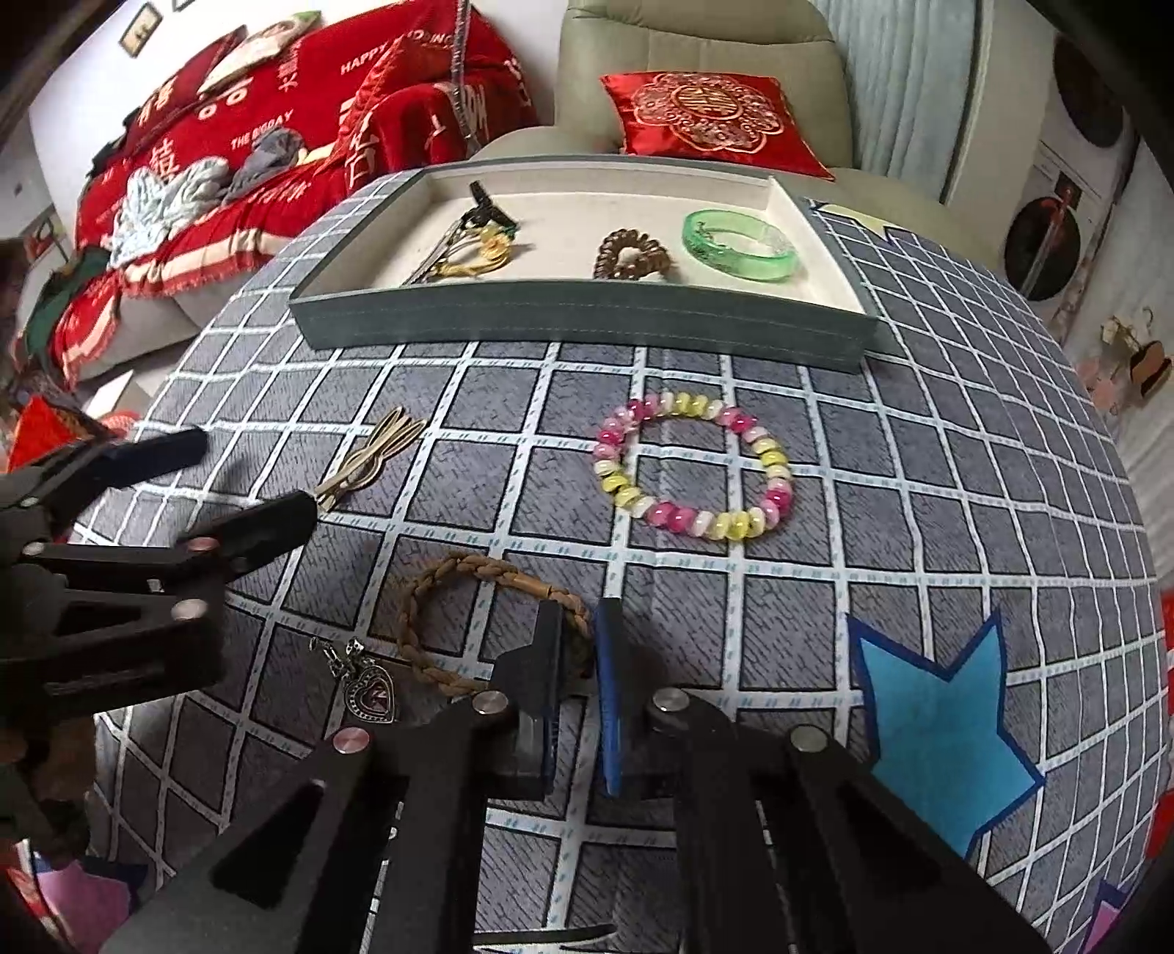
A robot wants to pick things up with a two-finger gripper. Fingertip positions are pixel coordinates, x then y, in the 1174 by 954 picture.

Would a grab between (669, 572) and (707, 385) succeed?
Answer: Yes

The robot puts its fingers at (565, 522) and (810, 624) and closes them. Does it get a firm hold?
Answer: No

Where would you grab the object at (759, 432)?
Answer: [[579, 429], [811, 504]]

